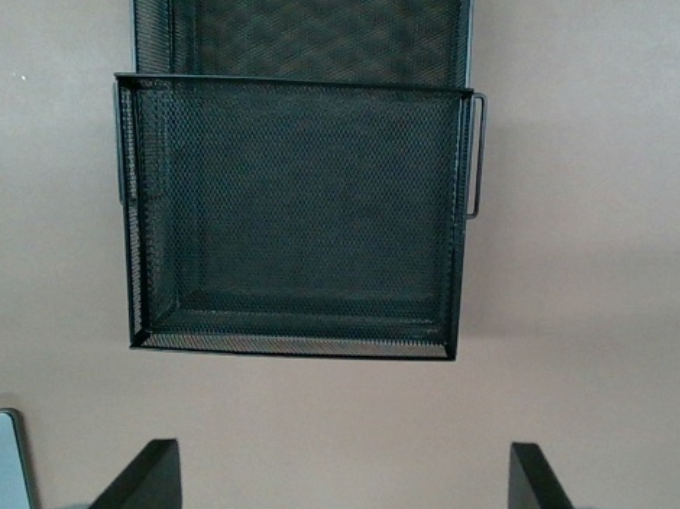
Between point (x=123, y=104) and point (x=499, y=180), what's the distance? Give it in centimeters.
33.4 cm
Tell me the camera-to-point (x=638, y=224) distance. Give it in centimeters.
53.1 cm
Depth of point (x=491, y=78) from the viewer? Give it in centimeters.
51.6 cm
